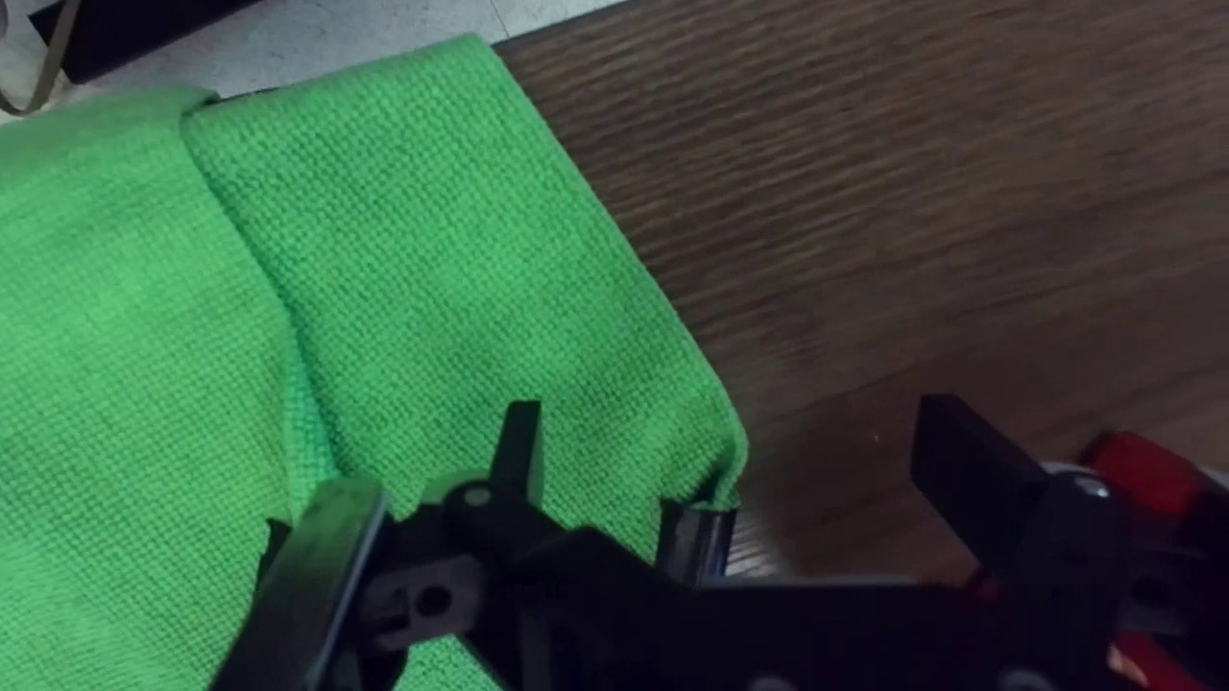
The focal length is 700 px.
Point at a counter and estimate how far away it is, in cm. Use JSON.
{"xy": [864, 191], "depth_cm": 17.4}
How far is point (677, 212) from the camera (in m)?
0.170
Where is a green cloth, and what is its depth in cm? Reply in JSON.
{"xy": [432, 240], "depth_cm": 16.6}
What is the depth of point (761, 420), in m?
0.190
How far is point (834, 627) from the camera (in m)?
0.083
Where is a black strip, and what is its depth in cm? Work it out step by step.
Pixel: (696, 536)
Opposite edges: (658, 540), (729, 548)
Size in the image = sqrt((729 - 658)**2 + (548 - 540)**2) = 71 px
Physical size ~ 1.9 cm
Distance = focal length * physical size / size in the image = 700 * 1.9 / 71 = 18.7 cm
